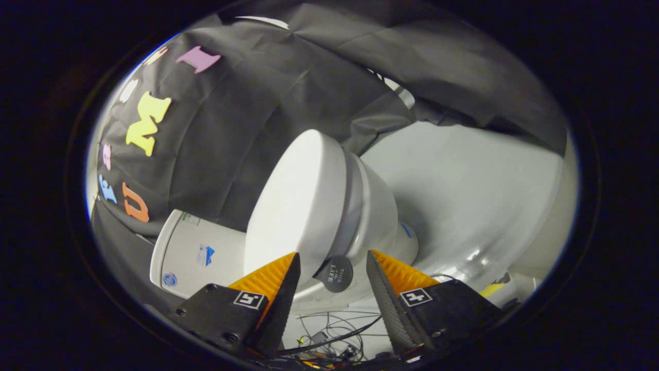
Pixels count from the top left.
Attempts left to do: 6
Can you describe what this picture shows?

A gripper with two black and orange fingers faces a white toilet, with black sheeting and colourful letters behind it and a tangle of cables below.

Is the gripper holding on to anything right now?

No, there is nothing held between its two fingers.

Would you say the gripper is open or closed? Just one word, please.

Open

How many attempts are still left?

There are 6 attempts left.

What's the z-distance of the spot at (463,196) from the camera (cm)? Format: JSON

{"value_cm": 41.2}

